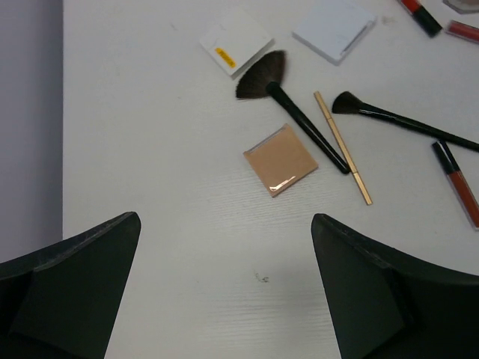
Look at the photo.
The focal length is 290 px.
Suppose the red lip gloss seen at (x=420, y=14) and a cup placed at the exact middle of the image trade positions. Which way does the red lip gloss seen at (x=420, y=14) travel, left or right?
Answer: left
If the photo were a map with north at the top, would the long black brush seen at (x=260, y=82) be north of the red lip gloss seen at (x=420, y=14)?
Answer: no
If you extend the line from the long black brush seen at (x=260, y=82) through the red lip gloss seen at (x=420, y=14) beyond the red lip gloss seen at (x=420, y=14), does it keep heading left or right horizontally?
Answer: right
